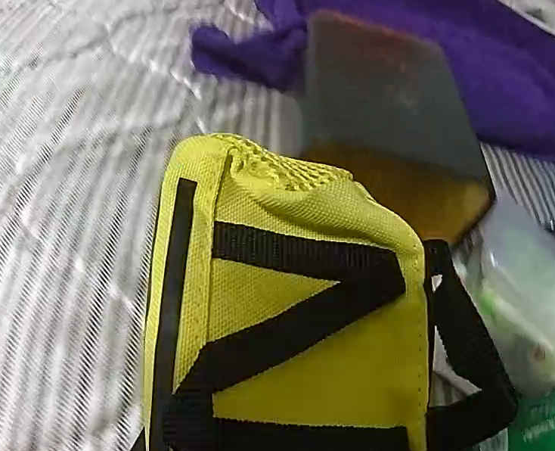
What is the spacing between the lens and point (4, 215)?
0.605 feet

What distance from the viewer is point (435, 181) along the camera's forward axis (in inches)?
6.48

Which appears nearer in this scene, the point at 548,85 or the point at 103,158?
the point at 103,158

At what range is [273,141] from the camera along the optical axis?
0.813 feet

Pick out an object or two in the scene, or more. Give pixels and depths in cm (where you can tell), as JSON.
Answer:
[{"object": "purple towel", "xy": [461, 73]}, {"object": "yellow pouch", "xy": [291, 368], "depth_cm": 9.1}]

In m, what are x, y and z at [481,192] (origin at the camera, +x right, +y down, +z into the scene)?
(0.077, -0.014, 0.165)

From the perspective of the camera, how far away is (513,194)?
10.68 inches

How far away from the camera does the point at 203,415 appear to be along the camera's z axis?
0.08 meters

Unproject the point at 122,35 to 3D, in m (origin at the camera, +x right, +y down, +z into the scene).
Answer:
(-0.107, -0.135, 0.292)

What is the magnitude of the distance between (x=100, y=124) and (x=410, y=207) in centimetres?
16.3

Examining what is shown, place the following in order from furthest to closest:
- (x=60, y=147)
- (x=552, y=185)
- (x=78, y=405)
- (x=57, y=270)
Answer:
(x=552, y=185)
(x=60, y=147)
(x=57, y=270)
(x=78, y=405)

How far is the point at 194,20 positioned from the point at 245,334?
0.958 feet

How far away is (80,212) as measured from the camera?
0.19 meters

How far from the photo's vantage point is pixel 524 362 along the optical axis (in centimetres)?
16.6

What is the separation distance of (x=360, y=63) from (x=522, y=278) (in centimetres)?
11.7

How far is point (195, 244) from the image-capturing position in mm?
103

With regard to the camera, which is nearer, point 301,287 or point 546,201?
point 301,287

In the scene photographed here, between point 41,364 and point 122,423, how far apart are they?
38mm
